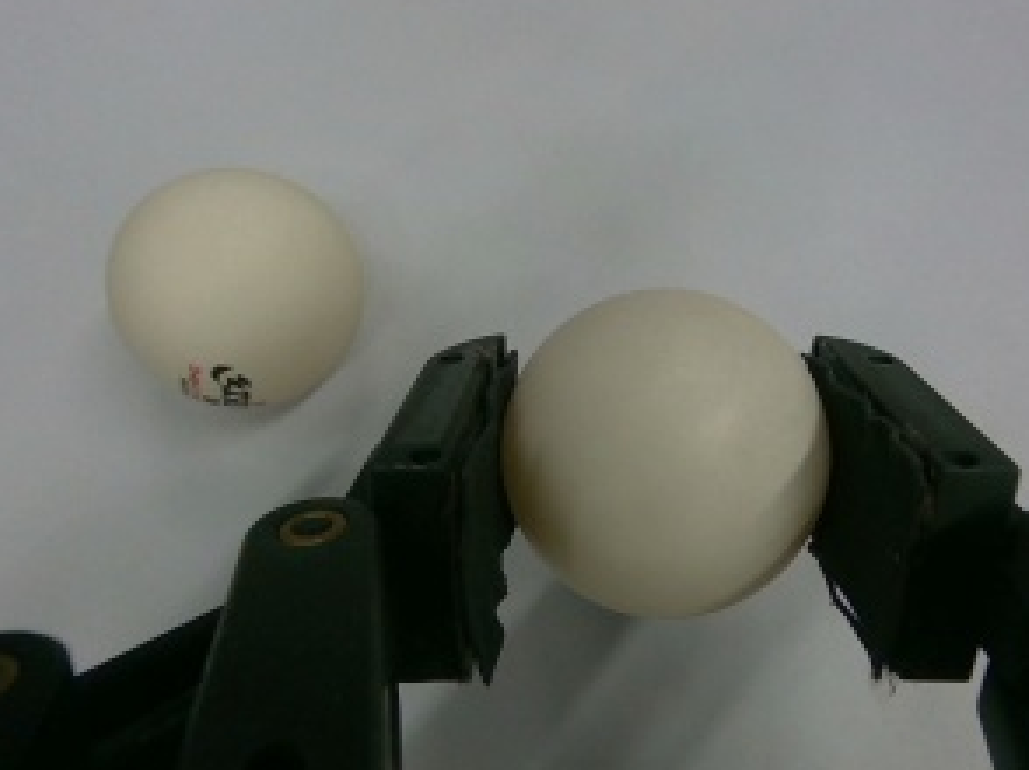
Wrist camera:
1. need width of the white ball at column 666, row 439
Answer in cm.
Around 3.7 centimetres
